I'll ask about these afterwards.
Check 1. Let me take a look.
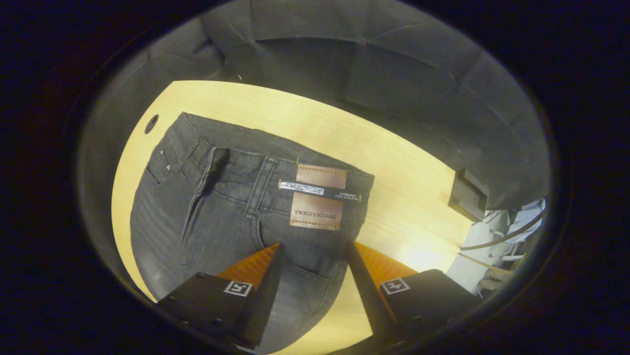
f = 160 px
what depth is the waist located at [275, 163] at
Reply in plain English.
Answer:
It's 0.141 m away.
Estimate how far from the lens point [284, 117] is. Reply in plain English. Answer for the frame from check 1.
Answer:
Approximately 0.167 m.
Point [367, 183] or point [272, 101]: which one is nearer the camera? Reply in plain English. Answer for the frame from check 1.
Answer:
Looks like point [367, 183].
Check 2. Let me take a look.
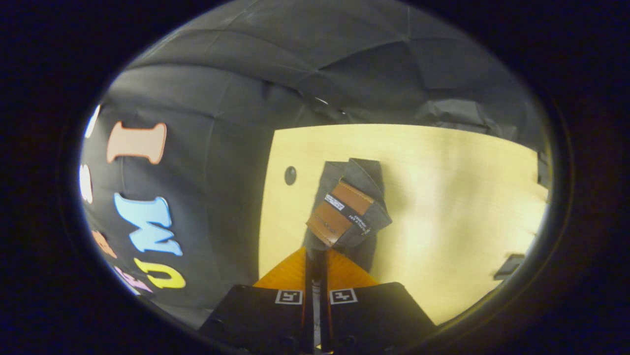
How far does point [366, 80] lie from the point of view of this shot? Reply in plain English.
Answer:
It's about 0.446 m away.
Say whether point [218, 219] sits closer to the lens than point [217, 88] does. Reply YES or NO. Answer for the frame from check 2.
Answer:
NO
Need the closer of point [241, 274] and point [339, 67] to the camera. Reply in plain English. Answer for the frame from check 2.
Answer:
The nearer one is point [339, 67].
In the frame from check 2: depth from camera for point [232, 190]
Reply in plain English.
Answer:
Point [232, 190] sits about 0.579 m away.
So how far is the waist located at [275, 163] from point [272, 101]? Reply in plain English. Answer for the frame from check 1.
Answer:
It's about 0.104 m.
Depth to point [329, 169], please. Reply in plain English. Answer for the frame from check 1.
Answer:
Its depth is about 0.141 m.
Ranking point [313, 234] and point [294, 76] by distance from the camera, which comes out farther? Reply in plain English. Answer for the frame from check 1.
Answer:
Point [294, 76] sits farther back.
